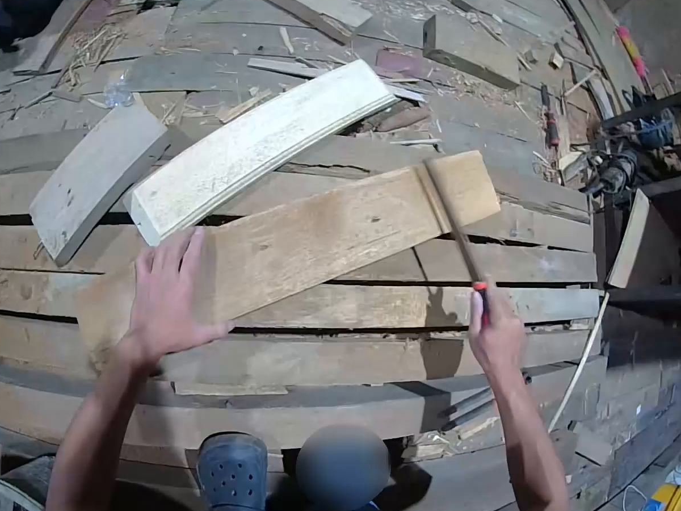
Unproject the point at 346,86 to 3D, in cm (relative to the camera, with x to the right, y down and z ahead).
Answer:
(0.7, -29.1, 55.1)

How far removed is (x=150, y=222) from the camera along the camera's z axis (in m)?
0.442

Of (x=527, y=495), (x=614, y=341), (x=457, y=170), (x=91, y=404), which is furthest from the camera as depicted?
(x=614, y=341)

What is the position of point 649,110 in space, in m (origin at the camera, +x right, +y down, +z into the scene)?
(1.145, -0.580, 0.840)

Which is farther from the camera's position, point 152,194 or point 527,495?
point 152,194

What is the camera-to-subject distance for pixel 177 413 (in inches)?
17.79

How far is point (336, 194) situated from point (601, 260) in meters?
0.881

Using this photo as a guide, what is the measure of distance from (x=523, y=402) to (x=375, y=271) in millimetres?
307

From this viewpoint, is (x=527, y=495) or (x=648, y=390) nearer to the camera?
(x=527, y=495)

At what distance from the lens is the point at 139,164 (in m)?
0.425

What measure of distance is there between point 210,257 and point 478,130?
0.705 metres

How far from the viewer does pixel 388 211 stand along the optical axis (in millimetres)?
489

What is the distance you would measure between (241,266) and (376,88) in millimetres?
386

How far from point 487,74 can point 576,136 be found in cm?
39.8

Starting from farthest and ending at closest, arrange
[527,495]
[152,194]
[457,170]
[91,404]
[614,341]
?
[614,341]
[457,170]
[152,194]
[527,495]
[91,404]

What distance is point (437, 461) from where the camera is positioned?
65.9cm

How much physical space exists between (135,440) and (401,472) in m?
0.523

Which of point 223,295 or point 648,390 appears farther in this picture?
point 648,390

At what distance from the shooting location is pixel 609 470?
0.825 meters

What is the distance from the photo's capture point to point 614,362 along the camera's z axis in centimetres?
87.1

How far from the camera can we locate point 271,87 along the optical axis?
0.668 metres

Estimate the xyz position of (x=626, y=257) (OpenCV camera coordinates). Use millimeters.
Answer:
(793, -8, 734)

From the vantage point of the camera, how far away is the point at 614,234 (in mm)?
820
